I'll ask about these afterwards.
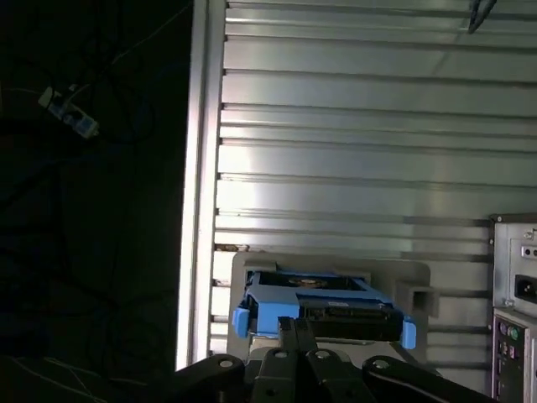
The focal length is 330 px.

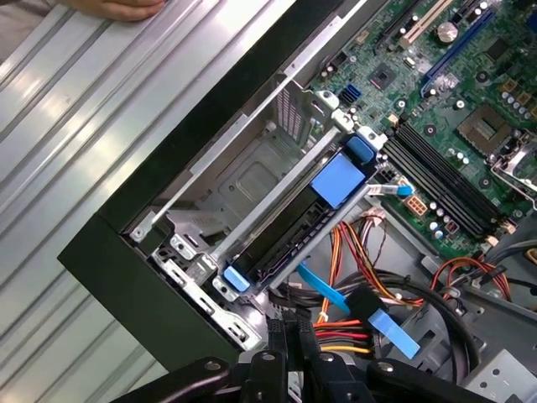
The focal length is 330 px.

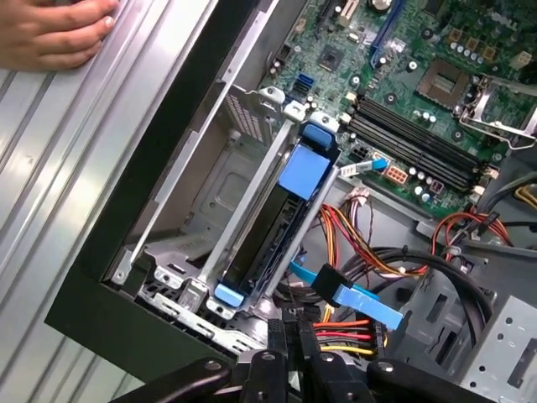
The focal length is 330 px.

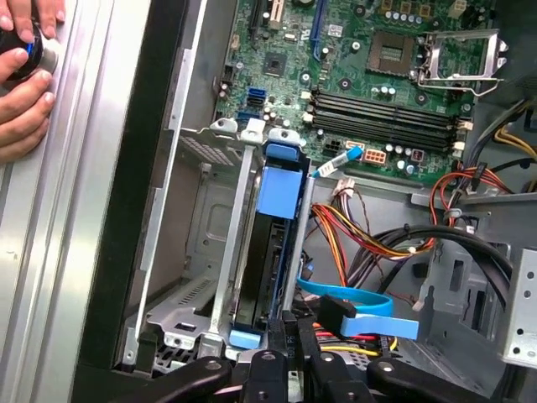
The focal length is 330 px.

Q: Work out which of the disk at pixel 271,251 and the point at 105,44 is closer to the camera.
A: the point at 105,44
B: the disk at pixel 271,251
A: B
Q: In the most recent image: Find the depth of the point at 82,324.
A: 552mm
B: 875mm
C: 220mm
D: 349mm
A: D
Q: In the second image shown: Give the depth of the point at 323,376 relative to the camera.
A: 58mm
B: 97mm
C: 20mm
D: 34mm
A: B
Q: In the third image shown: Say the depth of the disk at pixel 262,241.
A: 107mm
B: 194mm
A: B
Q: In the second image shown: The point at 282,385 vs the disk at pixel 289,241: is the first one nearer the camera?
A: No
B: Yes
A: B
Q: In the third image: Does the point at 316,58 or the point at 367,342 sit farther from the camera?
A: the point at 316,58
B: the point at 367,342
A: A
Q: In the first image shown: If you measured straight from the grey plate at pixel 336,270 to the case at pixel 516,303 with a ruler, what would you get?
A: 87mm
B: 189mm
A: B
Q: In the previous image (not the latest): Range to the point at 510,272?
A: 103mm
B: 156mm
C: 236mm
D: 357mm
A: C
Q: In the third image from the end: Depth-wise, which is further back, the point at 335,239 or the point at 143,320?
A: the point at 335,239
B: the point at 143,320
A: A
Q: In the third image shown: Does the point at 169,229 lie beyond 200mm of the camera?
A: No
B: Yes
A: B
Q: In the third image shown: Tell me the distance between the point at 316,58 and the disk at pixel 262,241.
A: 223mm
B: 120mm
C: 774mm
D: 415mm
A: A
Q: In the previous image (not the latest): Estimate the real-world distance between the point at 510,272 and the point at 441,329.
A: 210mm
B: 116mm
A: B
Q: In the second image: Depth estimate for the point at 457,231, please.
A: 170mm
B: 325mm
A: B
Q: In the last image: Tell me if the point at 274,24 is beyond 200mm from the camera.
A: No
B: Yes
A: B
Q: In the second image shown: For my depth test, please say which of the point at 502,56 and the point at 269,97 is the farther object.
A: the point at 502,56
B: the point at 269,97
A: A
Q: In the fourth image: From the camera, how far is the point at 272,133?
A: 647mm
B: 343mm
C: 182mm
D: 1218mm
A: C
